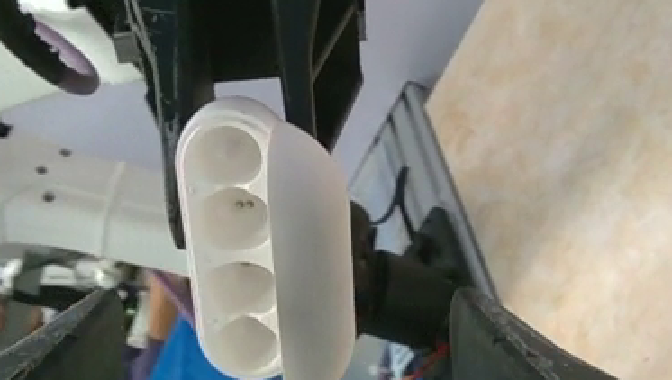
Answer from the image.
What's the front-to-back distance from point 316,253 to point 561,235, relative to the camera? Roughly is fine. 34 cm
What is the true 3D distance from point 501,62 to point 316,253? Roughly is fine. 53 cm
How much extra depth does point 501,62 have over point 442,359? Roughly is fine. 9 cm
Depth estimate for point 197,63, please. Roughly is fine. 19 cm
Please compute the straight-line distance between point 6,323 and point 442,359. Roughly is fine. 60 cm
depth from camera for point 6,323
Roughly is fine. 92 cm
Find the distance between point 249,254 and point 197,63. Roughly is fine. 5 cm
